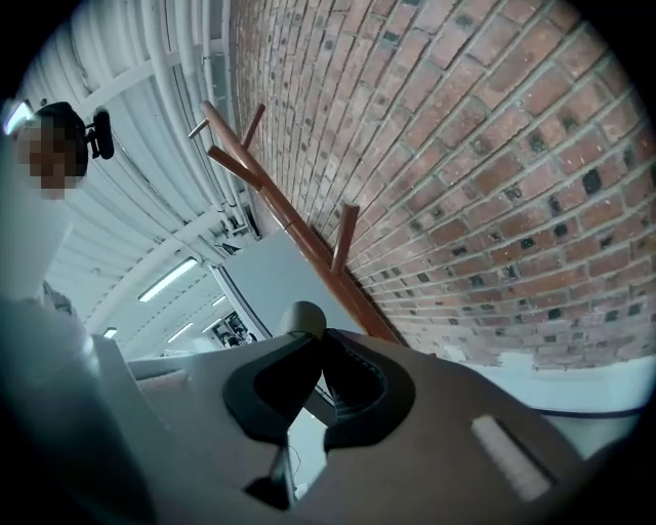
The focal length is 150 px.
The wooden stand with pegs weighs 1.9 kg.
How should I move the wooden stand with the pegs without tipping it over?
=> Hold its main pole and keep it upright.
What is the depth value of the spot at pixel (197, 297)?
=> 142.4 inches
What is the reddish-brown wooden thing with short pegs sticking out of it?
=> A wooden coat rack
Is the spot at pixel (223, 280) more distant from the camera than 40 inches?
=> no
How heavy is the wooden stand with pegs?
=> 1.9 kg
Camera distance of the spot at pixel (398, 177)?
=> 14.4 inches
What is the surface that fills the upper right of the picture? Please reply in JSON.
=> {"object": "brick wall"}
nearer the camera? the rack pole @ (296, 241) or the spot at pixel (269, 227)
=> the rack pole @ (296, 241)
